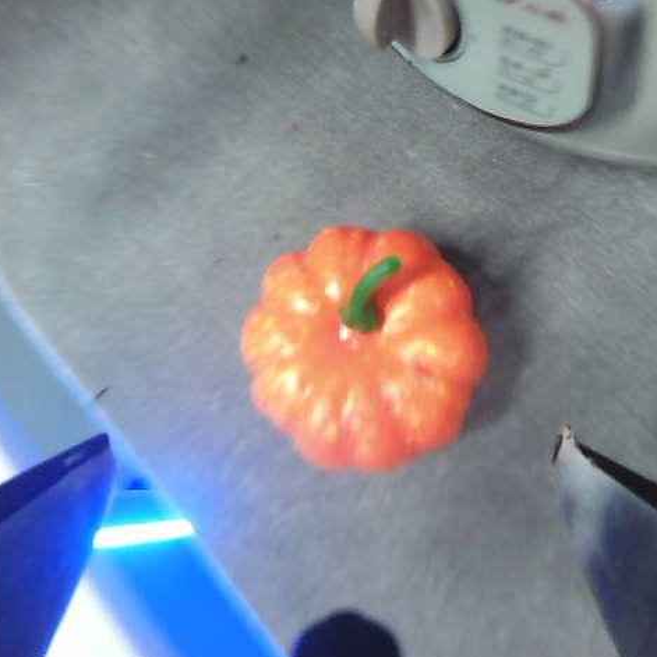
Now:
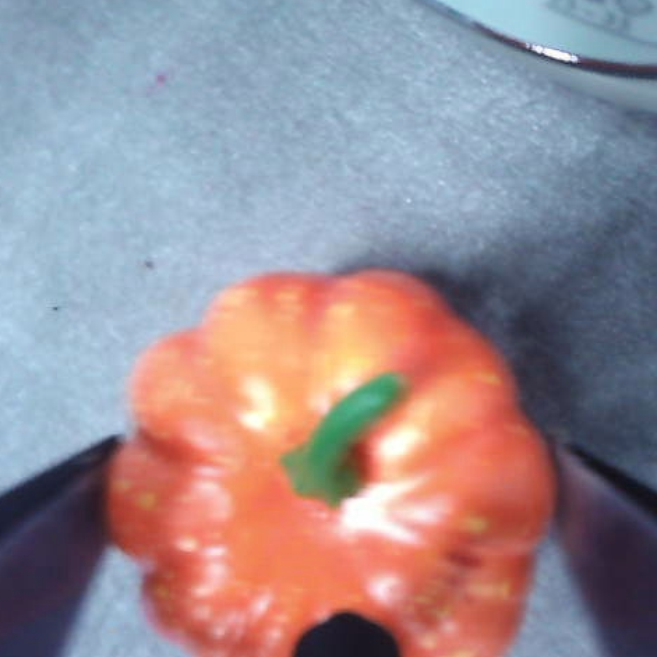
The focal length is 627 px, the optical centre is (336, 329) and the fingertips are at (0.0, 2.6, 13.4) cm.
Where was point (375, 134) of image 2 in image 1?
[422, 164]
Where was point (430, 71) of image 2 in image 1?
[458, 129]
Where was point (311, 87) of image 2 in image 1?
[385, 135]
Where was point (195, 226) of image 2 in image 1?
[307, 215]
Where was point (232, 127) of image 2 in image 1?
[336, 157]
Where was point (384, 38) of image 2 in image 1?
[432, 108]
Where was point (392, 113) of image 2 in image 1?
[433, 152]
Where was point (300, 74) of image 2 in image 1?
[379, 127]
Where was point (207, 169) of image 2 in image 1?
[317, 181]
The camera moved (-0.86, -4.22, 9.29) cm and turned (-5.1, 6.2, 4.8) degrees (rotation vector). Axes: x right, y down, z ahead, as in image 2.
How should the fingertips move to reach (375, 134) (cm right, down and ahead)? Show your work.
Same point in image 1: (422, 164)
Lens distortion: small
Without the rotation = (422, 164) rotated by (5.1, -6.2, -4.8) degrees = (338, 100)
Parallax in x = 338 - 375 = -37 px
Pixels from centre = 338 - 336 = 2 px
Depth = (focal length * move right - pixels from centre * move ahead) / parallax = (627 * (-0.86) - 2 * 9.29) / (-37) = (-539.22 - 18.58) / (-37) = -557.8 / (-37) = 15.1 cm
Right of the camera = (x - centre x) * depth / focal length = (375 - 336) * 15.1 / 627 = 0.9 cm
Down from the camera = (y - centre y) * depth / focal length = (134 - 329) * 15.1 / 627 = -4.7 cm
Offset = (right, down, depth) - fingertips = (0.9, -4.7, 15.1) - (0.0, 2.6, 13.4) = (0.9, -7.3, 1.7) cm
Between the fingers? no
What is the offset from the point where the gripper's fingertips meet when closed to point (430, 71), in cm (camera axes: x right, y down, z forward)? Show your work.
Same point in image 1: (458, 129)
Lens distortion: small
Without the rotation = (458, 129) rotated by (5.1, -6.2, -4.8) degrees = (372, 62)
Parallax in x = 372 - 430 = -58 px
Pixels from centre = 372 - 336 = 36 px
Depth = (focal length * move right - pixels from centre * move ahead) / parallax = (627 * (-0.86) - 36 * 9.29) / (-58) = (-539.22 - 334.44) / (-58) = -873.66 / (-58) = 15.1 cm
Right of the camera = (x - centre x) * depth / focal length = (430 - 336) * 15.1 / 627 = 2.3 cm
Down from the camera = (y - centre y) * depth / focal length = (71 - 329) * 15.1 / 627 = -6.2 cm
Offset = (right, down, depth) - fingertips = (2.3, -6.2, 15.1) - (0.0, 2.6, 13.4) = (2.3, -8.8, 1.7) cm
Between the fingers? no
